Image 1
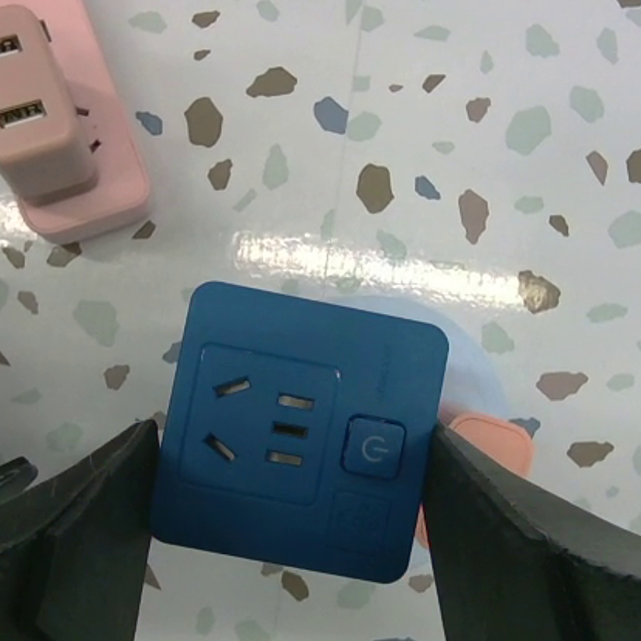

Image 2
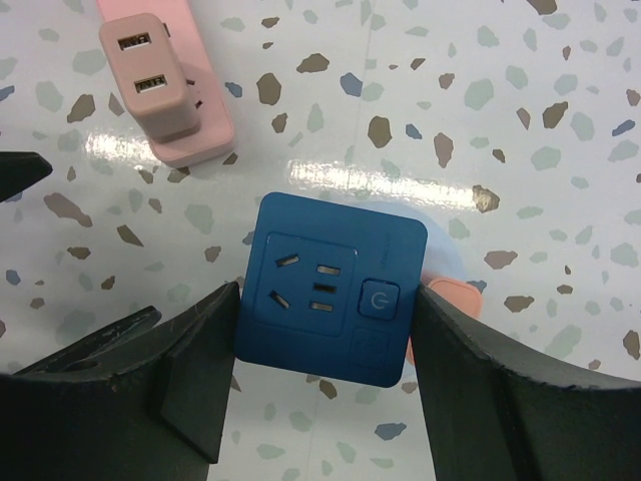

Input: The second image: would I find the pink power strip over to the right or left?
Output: left
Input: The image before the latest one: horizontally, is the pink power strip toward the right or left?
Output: left
